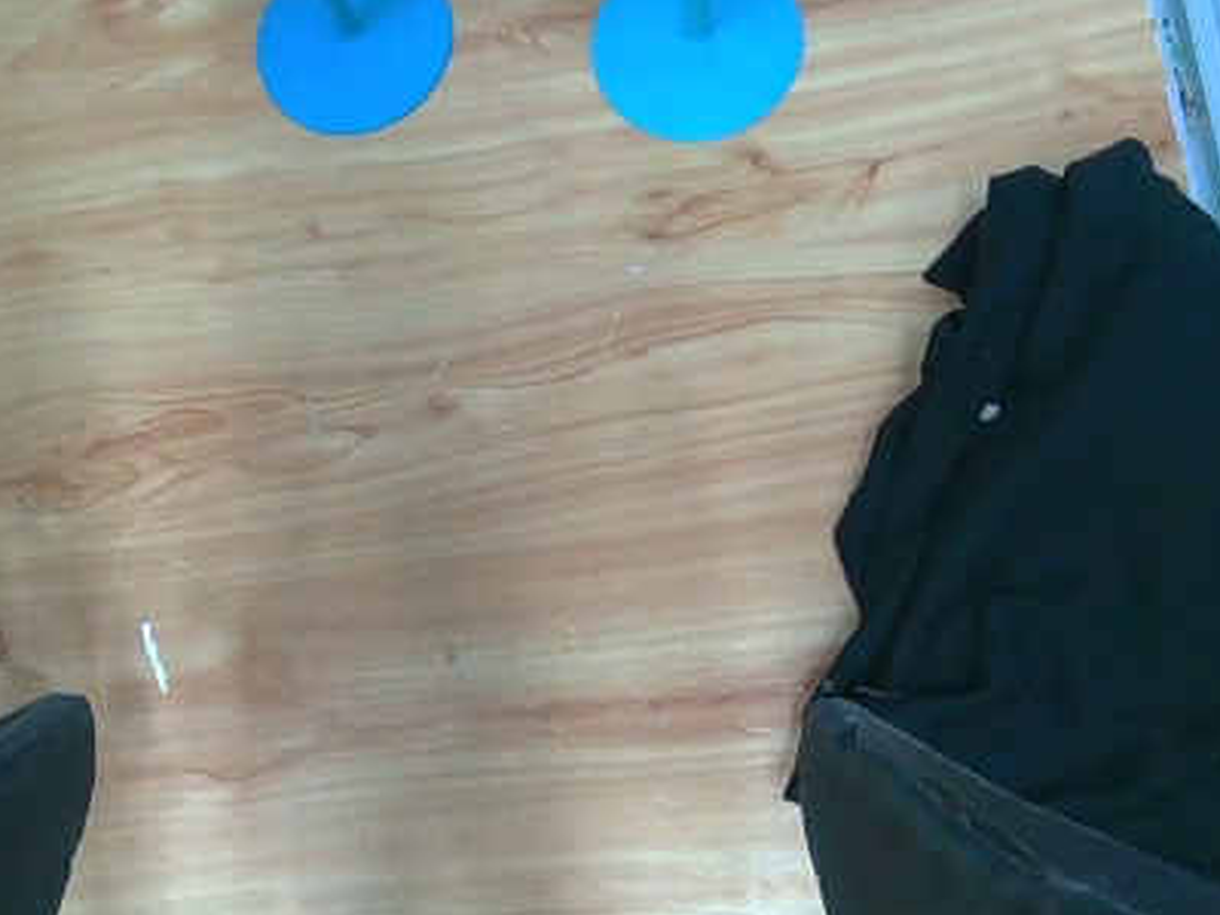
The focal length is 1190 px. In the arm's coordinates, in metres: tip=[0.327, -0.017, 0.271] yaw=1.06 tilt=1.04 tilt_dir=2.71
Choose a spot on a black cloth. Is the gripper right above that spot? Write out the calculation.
Black cloth: pixel (1157, 537)
Spot straight below the gripper: (573, 757)
Error right in the picture ≈ 0.174 m
Error up in the picture ≈ 0.062 m
Picture right, in the arm's axes = (cos(yaw), sin(yaw)) = (cos(1.06), sin(1.06)) = (0.489, 0.872)
Picture up, in the arm's axes = (-sin(yaw), cos(yaw)) = (-0.872, 0.489)
Move = error right · picture right + error up · picture up = 0.174 · (0.489, 0.872) + 0.062 · (-0.872, 0.489) = (0.031, 0.182) m
Target = tip + move = (0.327, -0.017) + (0.031, 0.182) = (0.358, 0.165) m
Length of the move = √(0.031² + 0.182²) = 0.185 m
Lined up (within 0.02 m)? 0.185 ≥ 0.02, so no
